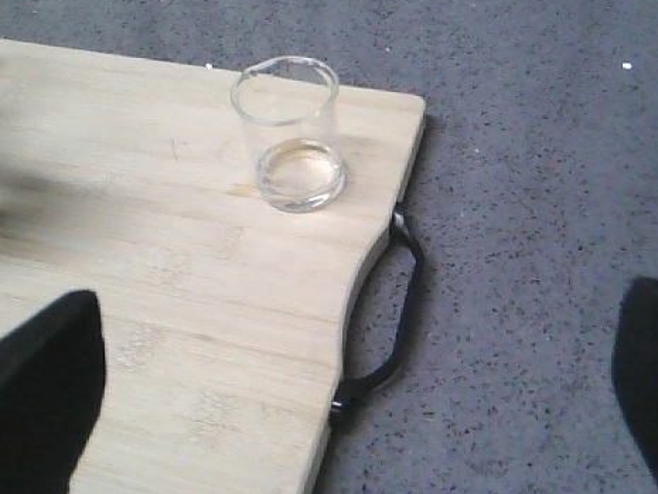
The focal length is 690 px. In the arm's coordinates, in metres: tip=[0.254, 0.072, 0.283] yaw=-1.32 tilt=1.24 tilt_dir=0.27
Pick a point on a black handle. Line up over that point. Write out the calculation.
Black handle: at (354, 389)
Spot straight below the gripper: below the picture
Offset right in the picture ~ -0.014 m
Offset up in the picture ~ 0.078 m
Picture right, in the arm's axes = (cos(yaw), sin(yaw)) = (cos(-1.32), sin(-1.32)) = (0.248, -0.969)
Picture up, in the arm's axes = (-sin(yaw), cos(yaw)) = (0.969, 0.248)
Move = offset right * picture right + offset up * picture up = -0.014 * (0.248, -0.969) + 0.078 * (0.969, 0.248) = (0.072, 0.033) m
Target = tip + move = (0.254, 0.072) + (0.072, 0.033) = (0.326, 0.105) m
Distance to move = sqrt(0.072**2 + 0.033**2) = 0.079 m
Already lined up (within 0.02 m)? 0.079 >= 0.02, so no
